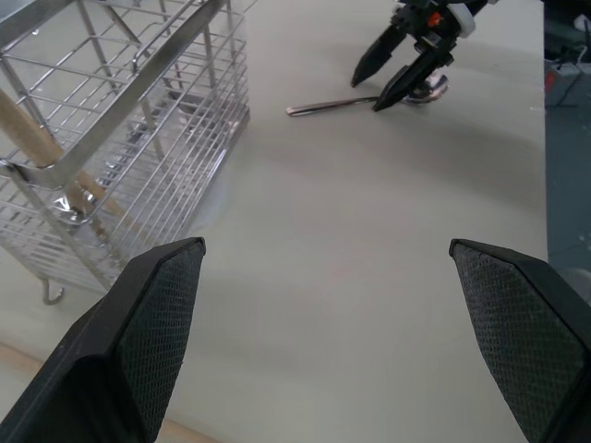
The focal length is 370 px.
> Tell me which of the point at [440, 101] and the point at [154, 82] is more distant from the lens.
The point at [440, 101]
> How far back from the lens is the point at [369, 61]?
37.3 cm
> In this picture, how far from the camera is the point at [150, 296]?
6.7 cm
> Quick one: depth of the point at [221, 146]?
29.3 cm
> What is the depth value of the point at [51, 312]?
22.9 cm
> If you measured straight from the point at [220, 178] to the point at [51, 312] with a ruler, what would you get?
15.1 cm
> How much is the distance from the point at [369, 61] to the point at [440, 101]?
8.7 cm
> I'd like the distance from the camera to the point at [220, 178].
30.3 cm
